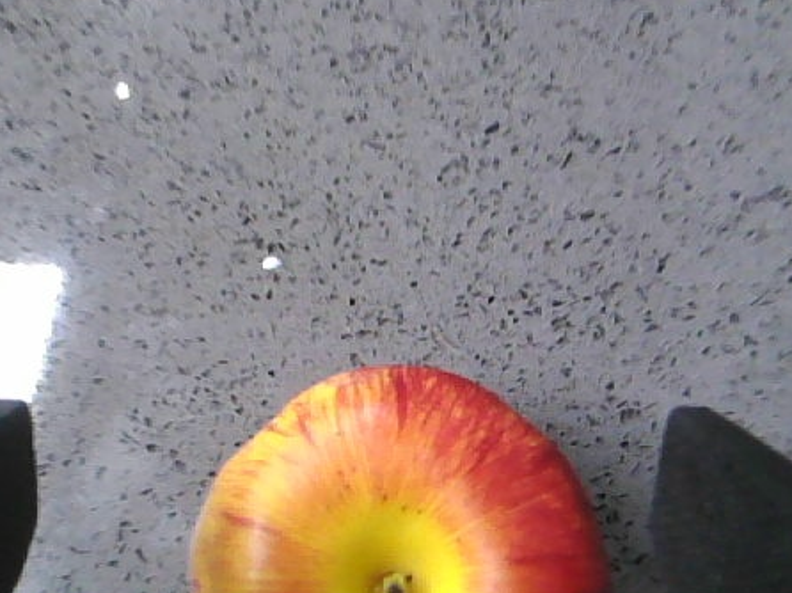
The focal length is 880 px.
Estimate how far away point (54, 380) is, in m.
0.215
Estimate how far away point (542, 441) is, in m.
0.145
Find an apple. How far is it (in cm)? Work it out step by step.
Pixel: (396, 545)
Opposite edges: (196, 533), (597, 533)
Apparent size = 597 − 196 = 401 px
Real size ≈ 6.4 cm
Depth = focal length × real size / apparent size = 880 × 6.4 / 401 = 14.0 cm
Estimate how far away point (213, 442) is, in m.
0.206
